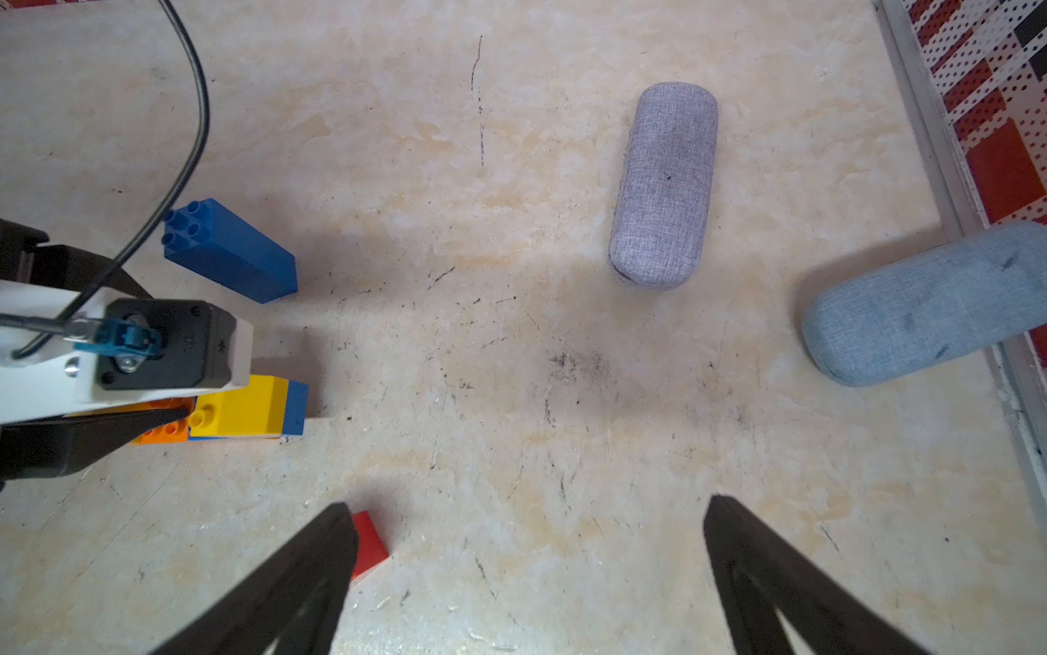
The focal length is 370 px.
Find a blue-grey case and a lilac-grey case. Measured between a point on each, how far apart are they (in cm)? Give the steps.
Blue-grey case: at (918, 307), depth ≈ 22.2 cm
Lilac-grey case: at (662, 183), depth ≈ 25.7 cm
Difference across the image ≈ 16.5 cm
Depth difference = 25.7 − 22.2 = 3.5 cm
Total distance = √(difference across the image² + depth difference²) = √(16.5² + 3.5²) = 16.9 cm
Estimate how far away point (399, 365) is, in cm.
27.4
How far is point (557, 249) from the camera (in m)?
0.29
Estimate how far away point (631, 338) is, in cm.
26.6
